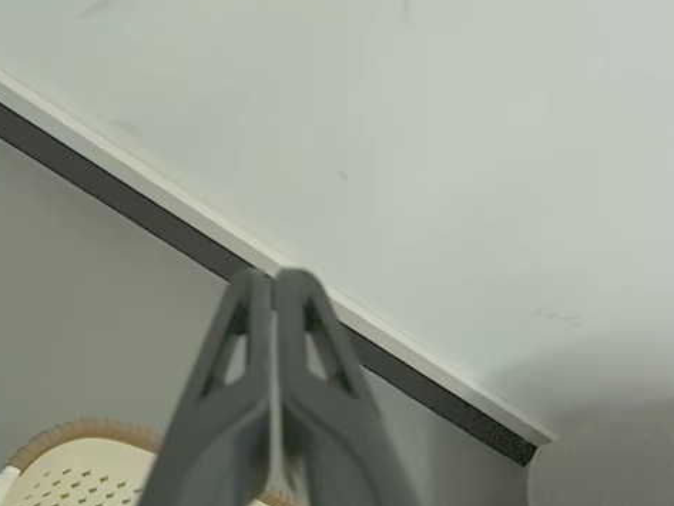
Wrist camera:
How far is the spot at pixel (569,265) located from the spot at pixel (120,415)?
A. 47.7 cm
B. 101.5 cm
A.
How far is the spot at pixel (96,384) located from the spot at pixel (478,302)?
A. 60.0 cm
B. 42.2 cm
B.
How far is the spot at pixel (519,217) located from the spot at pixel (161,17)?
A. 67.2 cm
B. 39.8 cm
B.
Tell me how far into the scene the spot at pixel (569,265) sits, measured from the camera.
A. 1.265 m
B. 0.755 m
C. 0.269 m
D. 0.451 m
B.
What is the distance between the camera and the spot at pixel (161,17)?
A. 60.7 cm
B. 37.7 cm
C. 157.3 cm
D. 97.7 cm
A.
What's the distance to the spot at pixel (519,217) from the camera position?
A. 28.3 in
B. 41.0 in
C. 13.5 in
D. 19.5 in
A.
